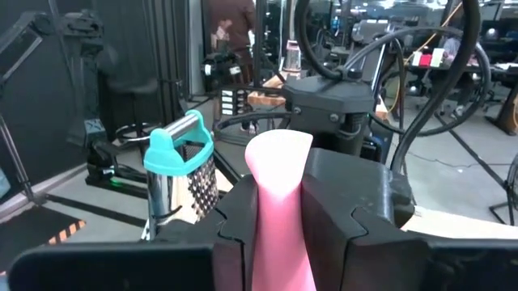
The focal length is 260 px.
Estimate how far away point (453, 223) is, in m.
0.57
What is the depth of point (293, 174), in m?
0.10
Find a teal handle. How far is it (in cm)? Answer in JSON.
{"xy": [164, 162], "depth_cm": 38.7}
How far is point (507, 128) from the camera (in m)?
3.21
